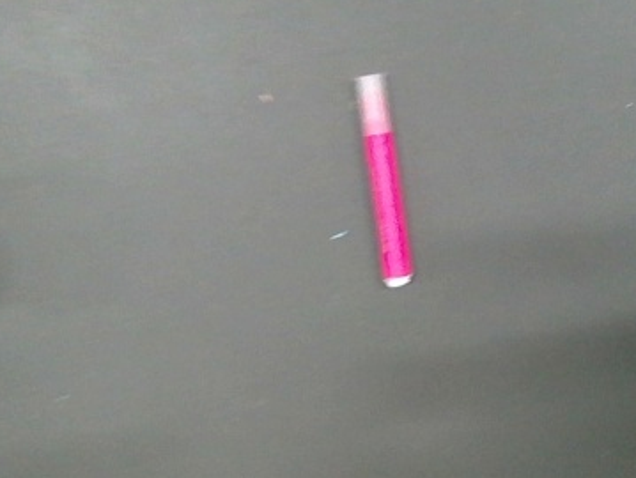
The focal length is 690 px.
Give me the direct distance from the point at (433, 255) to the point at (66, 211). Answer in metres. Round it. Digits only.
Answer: 0.24
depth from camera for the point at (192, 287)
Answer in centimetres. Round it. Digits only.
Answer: 46
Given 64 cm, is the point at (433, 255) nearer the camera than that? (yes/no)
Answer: Yes.
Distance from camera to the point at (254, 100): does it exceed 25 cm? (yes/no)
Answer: Yes.
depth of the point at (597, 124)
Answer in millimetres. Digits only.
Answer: 429
